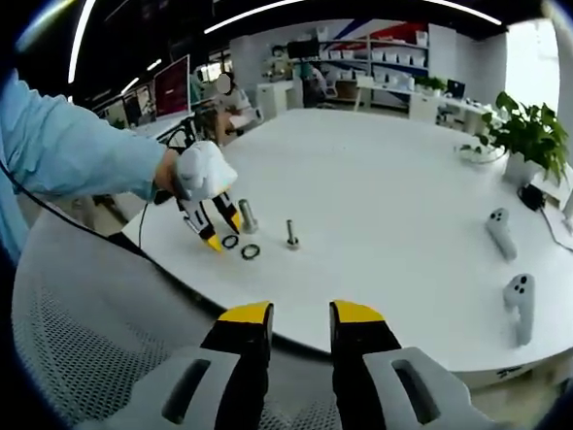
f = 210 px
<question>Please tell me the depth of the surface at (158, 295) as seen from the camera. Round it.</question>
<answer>About 28 centimetres.</answer>
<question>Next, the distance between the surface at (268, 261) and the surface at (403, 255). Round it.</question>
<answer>About 23 centimetres.</answer>
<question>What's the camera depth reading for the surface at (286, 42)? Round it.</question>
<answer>About 416 centimetres.</answer>
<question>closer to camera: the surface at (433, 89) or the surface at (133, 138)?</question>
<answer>The surface at (133, 138).</answer>
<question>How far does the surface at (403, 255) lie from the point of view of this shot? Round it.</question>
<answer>About 30 centimetres.</answer>
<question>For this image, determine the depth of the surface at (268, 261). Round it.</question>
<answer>About 34 centimetres.</answer>
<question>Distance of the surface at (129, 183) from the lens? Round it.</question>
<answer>About 25 centimetres.</answer>
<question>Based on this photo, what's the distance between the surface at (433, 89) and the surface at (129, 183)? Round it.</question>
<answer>About 363 centimetres.</answer>
